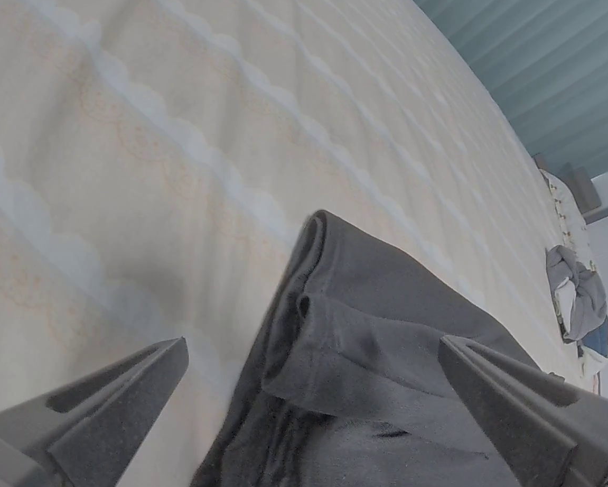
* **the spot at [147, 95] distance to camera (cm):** 11.7
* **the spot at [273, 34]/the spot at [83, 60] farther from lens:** spot at [273, 34]
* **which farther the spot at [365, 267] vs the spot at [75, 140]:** spot at [365, 267]
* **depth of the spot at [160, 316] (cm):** 10.0
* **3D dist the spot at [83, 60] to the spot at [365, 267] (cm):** 19.0
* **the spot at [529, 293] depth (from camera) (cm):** 36.4
